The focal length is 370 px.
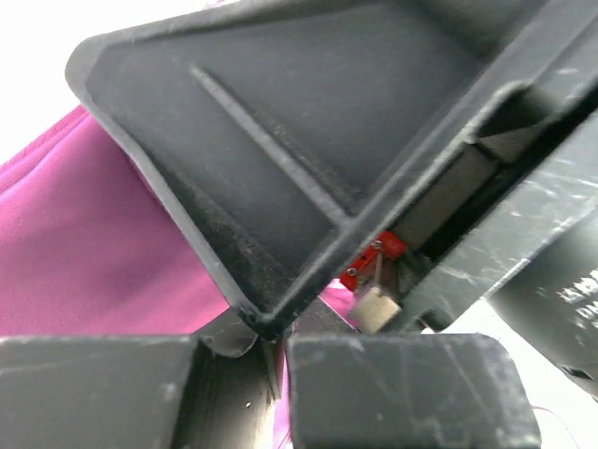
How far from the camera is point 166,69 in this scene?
74 millimetres

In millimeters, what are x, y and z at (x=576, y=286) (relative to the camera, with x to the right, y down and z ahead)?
(56, 11, 73)

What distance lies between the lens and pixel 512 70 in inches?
1.90

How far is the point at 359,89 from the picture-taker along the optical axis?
0.063 m

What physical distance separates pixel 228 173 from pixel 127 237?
0.260 feet

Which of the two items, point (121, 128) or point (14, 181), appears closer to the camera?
point (121, 128)

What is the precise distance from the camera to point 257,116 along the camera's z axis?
0.229 feet

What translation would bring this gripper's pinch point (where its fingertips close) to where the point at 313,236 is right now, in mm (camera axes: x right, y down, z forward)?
(8, -15, -82)

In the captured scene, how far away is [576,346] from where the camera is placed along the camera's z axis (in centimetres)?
8.1

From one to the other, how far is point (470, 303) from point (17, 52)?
13.3cm

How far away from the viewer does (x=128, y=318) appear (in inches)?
5.61

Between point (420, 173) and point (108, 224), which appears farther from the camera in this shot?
point (108, 224)

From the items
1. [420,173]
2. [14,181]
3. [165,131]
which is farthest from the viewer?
[14,181]

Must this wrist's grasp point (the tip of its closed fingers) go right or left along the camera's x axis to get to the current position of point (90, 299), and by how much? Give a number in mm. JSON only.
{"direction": "left", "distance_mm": 70}

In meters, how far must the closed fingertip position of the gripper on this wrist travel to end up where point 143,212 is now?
0.059

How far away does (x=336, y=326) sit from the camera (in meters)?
0.082

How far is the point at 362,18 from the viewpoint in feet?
0.204

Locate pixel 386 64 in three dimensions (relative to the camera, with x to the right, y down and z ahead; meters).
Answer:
(0.014, -0.028, 0.061)

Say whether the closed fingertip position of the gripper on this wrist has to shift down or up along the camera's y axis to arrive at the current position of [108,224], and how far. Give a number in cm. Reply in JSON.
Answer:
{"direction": "up", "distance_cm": 1.8}

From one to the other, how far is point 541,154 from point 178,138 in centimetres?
6.7

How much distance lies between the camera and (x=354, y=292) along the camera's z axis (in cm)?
9.0

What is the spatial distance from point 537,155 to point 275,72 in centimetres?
4.9

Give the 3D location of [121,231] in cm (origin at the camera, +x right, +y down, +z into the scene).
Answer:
(-6.4, 0.1, 13.0)

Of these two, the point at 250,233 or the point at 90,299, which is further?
the point at 90,299

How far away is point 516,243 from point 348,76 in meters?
0.042

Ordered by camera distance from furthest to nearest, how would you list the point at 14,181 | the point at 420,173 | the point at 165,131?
the point at 14,181 → the point at 165,131 → the point at 420,173

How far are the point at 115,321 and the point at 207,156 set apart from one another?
0.324ft
